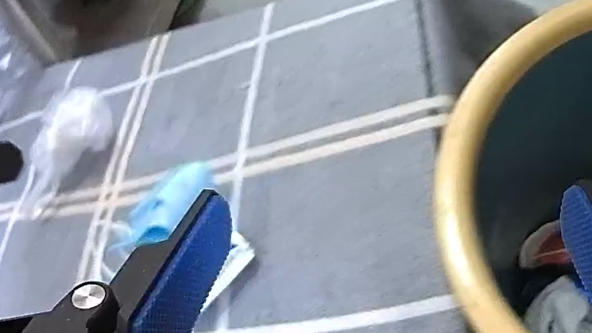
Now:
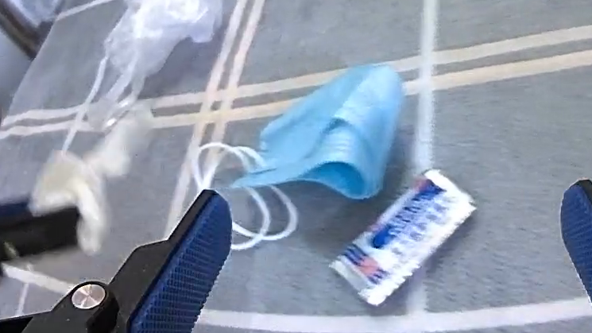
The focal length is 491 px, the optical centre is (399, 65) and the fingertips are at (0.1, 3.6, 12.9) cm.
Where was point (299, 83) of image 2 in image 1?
[160, 177]
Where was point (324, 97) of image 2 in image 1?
[160, 187]
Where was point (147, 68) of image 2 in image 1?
[61, 171]
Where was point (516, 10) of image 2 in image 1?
[306, 111]
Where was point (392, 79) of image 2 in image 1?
[201, 170]
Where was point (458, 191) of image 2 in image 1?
[246, 245]
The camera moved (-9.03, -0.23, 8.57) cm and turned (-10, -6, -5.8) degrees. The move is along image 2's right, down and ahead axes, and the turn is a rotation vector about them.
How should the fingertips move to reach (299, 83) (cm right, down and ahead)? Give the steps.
In image 1: (160, 177)
Lens distortion: too large to triangulate
Depth ~ 26.0 cm
Right of the camera = (x - centre x) * depth / focal length = (299 - 399) * 26.0 / 491 = -5.3 cm
Down from the camera = (y - centre y) * depth / focal length = (83 - 65) * 26.0 / 491 = 1.0 cm
From the fingertips = (right, down, depth) - fingertips = (-5.3, 1.0, 26.0) - (0.1, 3.6, 12.9) = (-5.4, -2.6, 13.1) cm
Between the fingers? no
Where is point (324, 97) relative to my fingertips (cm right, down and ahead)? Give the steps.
In image 1: (160, 187)
Lens distortion: too large to triangulate
Depth ~ 21.2 cm
Right of the camera = (x - centre x) * depth / focal length = (324 - 399) * 21.2 / 491 = -3.2 cm
Down from the camera = (y - centre y) * depth / focal length = (97 - 65) * 21.2 / 491 = 1.4 cm
From the fingertips = (right, down, depth) - fingertips = (-3.2, 1.4, 21.2) - (0.1, 3.6, 12.9) = (-3.3, -2.2, 8.3) cm
Between the fingers? no
